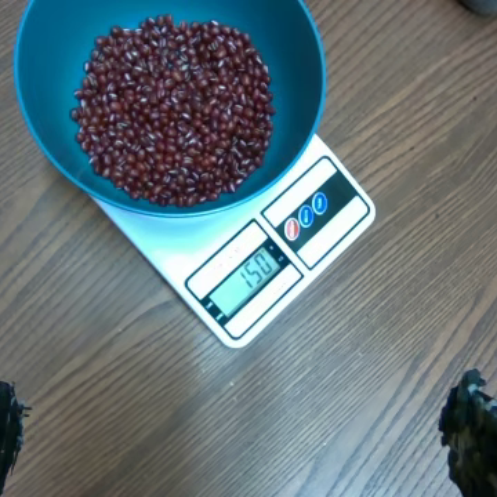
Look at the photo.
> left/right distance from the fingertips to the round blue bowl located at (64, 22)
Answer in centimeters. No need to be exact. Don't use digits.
left by ten centimetres
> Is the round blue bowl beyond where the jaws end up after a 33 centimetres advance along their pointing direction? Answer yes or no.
no
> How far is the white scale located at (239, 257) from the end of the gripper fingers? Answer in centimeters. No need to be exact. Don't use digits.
twenty-two centimetres
